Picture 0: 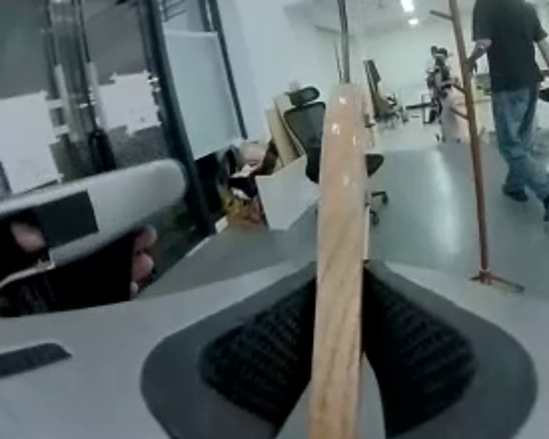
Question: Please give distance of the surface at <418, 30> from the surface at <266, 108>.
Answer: 16.9 feet

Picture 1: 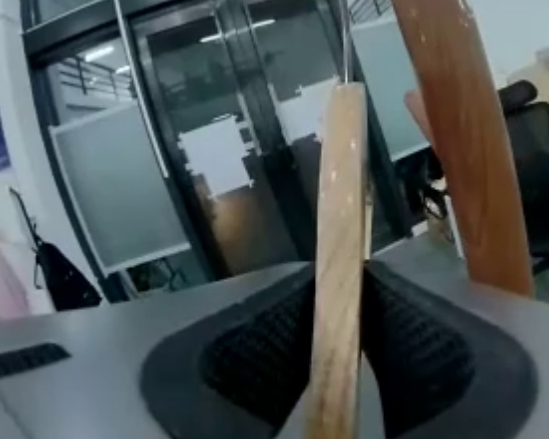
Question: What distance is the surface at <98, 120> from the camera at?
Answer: 7.9 feet

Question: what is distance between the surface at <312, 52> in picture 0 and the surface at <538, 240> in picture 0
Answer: 15.2 feet

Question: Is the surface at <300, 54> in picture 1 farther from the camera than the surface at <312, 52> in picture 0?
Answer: No

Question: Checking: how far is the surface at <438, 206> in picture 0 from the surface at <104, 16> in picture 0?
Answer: 10.8 feet

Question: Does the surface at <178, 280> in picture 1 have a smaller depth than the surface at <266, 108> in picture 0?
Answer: Yes

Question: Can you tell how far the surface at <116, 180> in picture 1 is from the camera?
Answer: 8.4 feet

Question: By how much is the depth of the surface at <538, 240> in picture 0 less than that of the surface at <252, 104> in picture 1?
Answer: 2.6 feet

